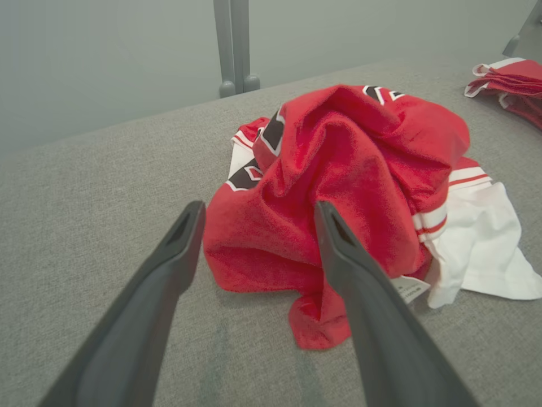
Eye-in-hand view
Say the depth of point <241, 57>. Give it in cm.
About 62.9 cm.
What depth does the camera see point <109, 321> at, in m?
About 0.059 m.
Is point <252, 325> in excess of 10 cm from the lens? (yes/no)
Yes.
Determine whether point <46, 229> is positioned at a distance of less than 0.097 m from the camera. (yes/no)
No.
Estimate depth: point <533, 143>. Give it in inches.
About 12.6 in.
